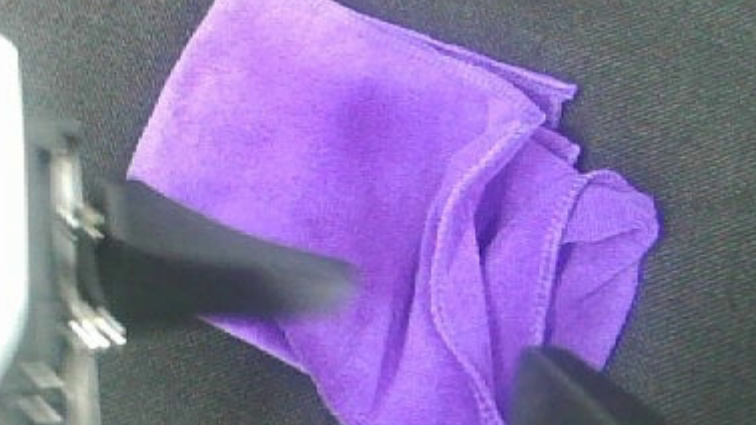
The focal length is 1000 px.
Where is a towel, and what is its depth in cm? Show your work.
Pixel: (343, 135)
Edges: (142, 134), (622, 322)
Span in the image = sqrt((622 - 142)^2 + (322 - 134)^2) = 516 px
Physical span: about 18.8 cm
Depth = focal length * physical span / span in the image = 1000 * 18.8 / 516 = 36.4 cm
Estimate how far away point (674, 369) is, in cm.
35.1
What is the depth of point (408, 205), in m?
0.364
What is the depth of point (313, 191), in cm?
37.4
